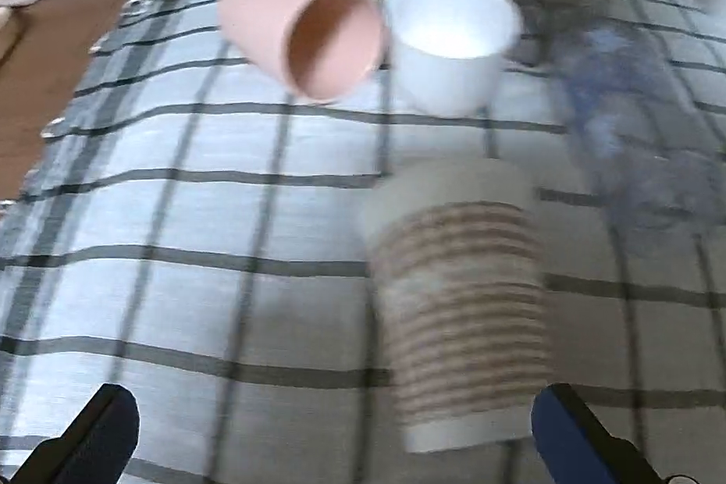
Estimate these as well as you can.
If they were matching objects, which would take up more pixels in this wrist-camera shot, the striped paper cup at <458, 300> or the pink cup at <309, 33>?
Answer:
The striped paper cup
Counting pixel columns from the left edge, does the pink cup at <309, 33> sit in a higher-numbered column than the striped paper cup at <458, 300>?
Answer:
No
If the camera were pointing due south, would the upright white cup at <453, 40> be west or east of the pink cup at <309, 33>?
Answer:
West
